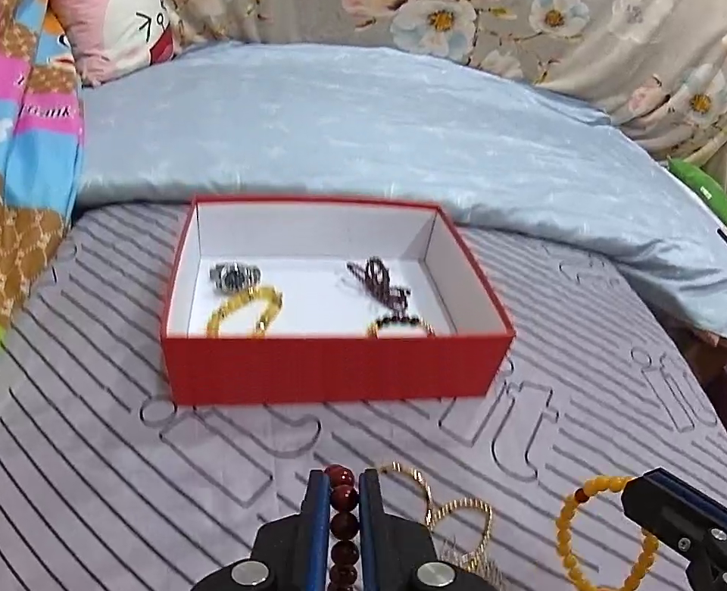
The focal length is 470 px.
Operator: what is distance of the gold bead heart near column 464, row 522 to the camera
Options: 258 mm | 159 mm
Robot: 258 mm
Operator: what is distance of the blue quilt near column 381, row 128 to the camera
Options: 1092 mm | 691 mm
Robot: 691 mm
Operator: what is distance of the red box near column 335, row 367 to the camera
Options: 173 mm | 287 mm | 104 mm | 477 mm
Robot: 287 mm
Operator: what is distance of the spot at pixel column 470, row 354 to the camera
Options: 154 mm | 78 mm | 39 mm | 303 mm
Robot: 303 mm
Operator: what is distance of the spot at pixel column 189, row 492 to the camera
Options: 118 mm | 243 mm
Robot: 243 mm
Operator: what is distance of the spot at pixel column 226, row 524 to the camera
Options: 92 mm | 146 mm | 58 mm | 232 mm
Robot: 232 mm
